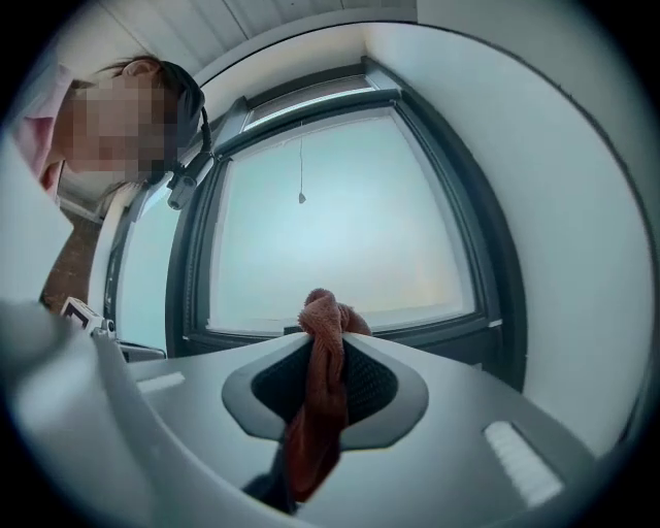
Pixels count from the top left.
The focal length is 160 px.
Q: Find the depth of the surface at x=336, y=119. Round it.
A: 0.49 m.
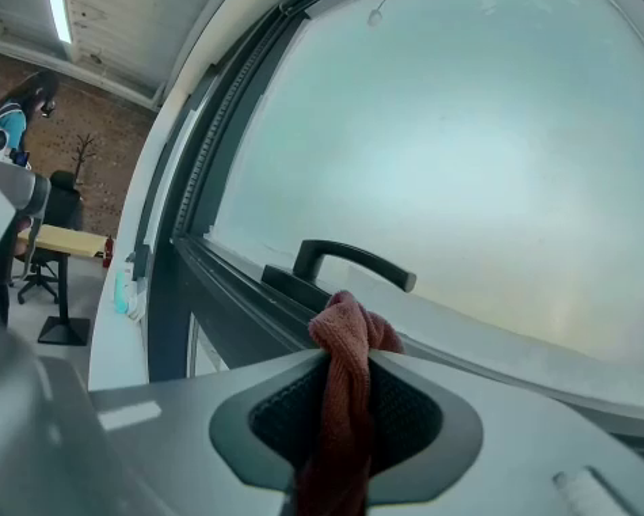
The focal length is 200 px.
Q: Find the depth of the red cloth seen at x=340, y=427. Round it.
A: 0.08 m.
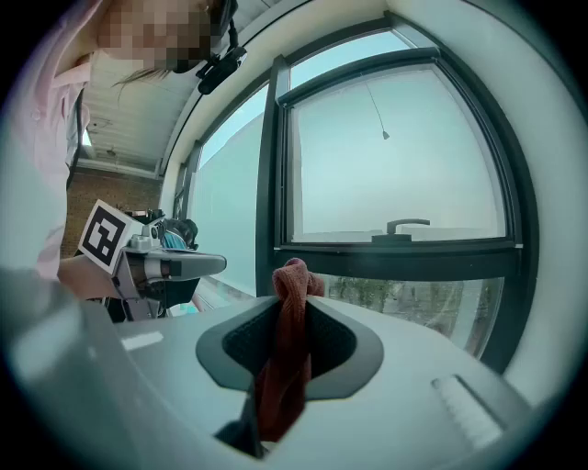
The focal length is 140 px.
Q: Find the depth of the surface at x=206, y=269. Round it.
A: 0.17 m.
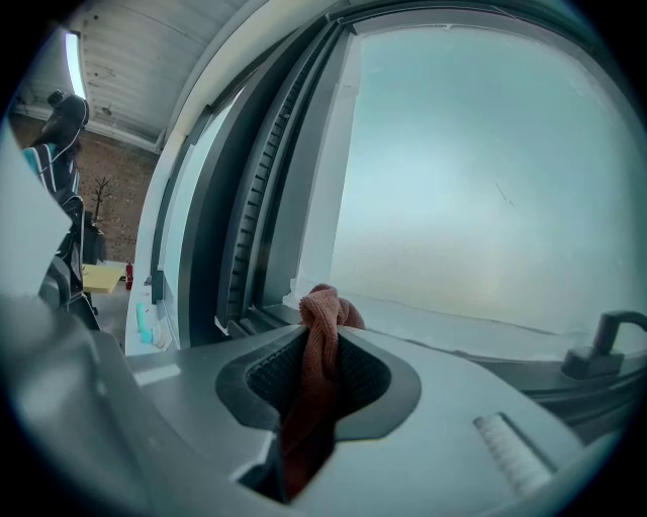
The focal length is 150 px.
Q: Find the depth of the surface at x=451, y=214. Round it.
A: 0.12 m.
